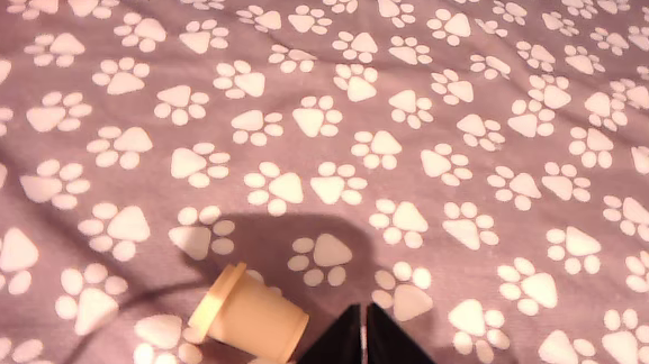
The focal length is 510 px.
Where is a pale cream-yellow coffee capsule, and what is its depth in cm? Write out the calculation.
Position in the image: (242, 315)
Edge pixels: (209, 291), (293, 350)
Apparent span = sqrt((293 - 209)^2 + (350 - 291)^2) = 103 px
Actual span: about 4.3 cm
Distance from the camera = focal length * actual span / apparent span = 510 * 4.3 / 103 = 21.3 cm
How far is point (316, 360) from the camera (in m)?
0.097
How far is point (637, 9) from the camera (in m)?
0.461
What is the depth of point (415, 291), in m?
0.260
